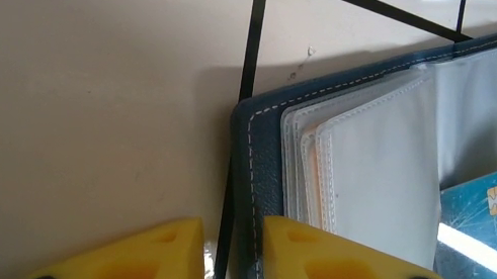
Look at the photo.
**Right or left: which way to slide the gripper toward the wallet near (360,167)?**
Right.

**how far is the wallet near (360,167) in front of gripper along the direction its pointing**
1.6 centimetres.

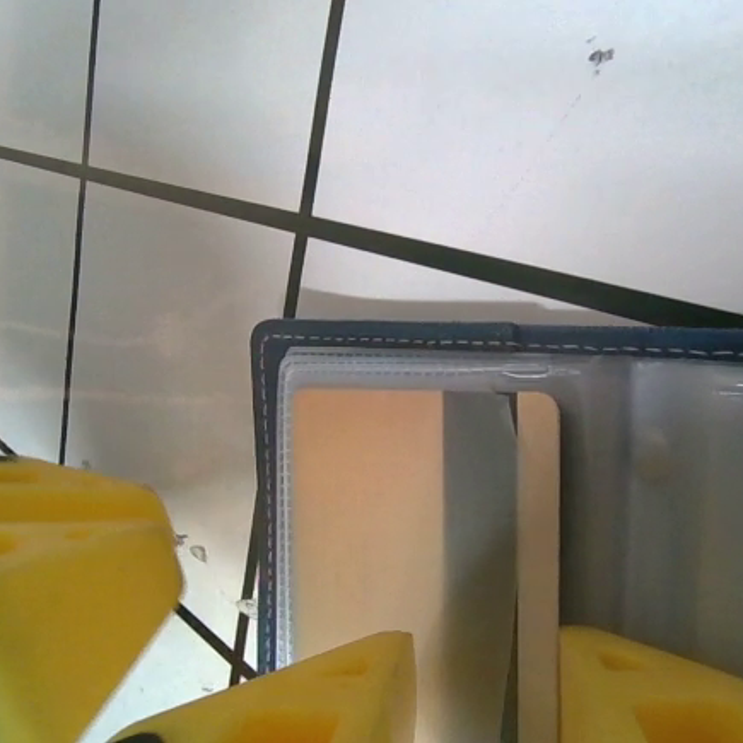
**Right or left: which way to slide the gripper toward the tan card near (361,513)?**
Left.

**how far is the tan card near (361,513) in front of gripper along the direction its pointing**
2.3 centimetres.

